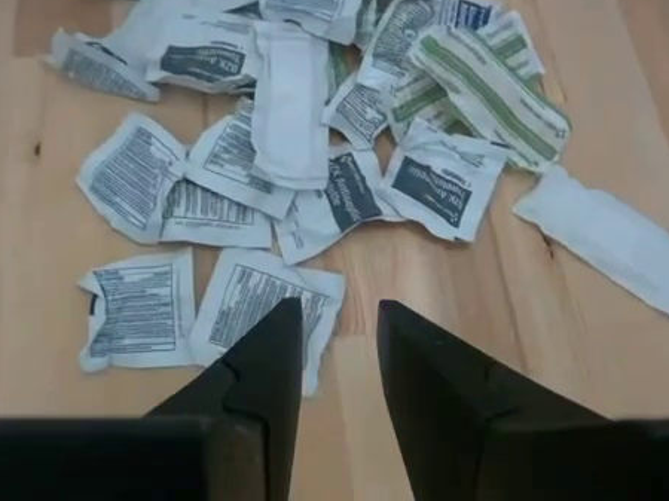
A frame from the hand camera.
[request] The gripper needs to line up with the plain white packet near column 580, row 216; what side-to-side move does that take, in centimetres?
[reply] The side offset from the fingertips to the plain white packet near column 580, row 216 works out to 11.5 cm right.
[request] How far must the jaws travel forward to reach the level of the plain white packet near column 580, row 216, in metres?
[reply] To be level with the plain white packet near column 580, row 216, the gripper must still advance 0.106 m.
